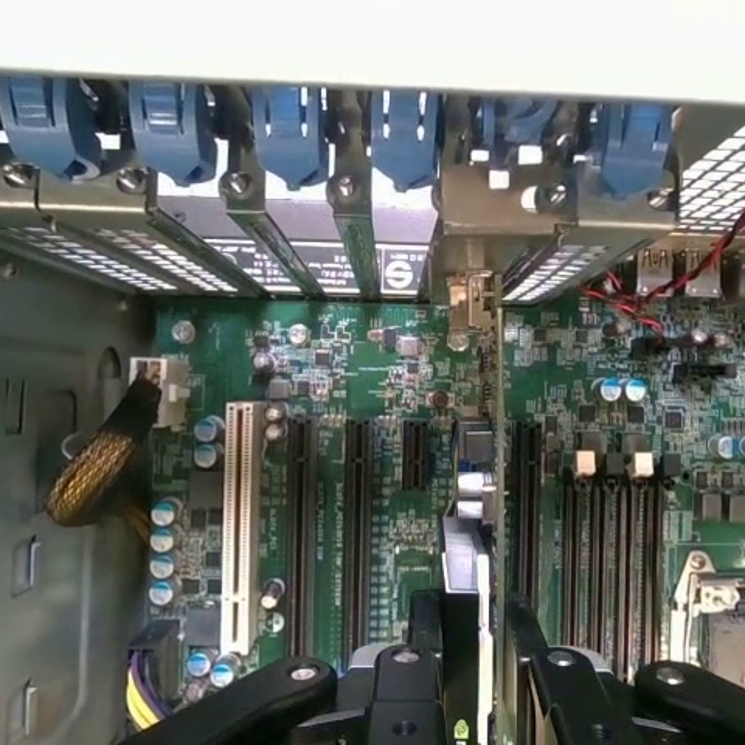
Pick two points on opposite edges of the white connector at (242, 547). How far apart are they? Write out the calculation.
Real span ~ 8.7 cm
Opposite edges: (239, 655), (247, 401)
Apparent span = sqrt((247 - 239)**2 + (655 - 401)**2) = 254 px
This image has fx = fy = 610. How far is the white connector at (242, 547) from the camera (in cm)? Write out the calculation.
Distance from the camera = focal length * real span / apparent span = 610 * 8.7 / 254 = 20.9 cm
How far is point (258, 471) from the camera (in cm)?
21.7
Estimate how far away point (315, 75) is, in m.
0.074
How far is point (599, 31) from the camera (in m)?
0.076
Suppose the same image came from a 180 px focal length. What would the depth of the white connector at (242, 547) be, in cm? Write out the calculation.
Distance from the camera = focal length * real span / apparent span = 180 * 8.7 / 254 = 6.2 cm
